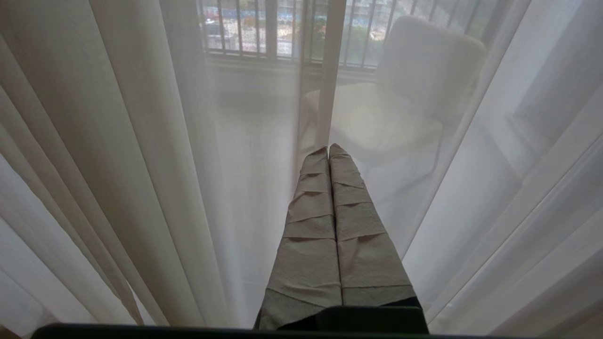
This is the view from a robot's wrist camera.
Euclidean distance the spot at pixel (432,86) to the pale chair at (414,94) (centimetres): 2.2
Distance (the spot at pixel (423,88), the spot at pixel (429,93)) (centimetres): 1.2
sensor-to-pale chair at (414,94) distance (centimetres): 38.8
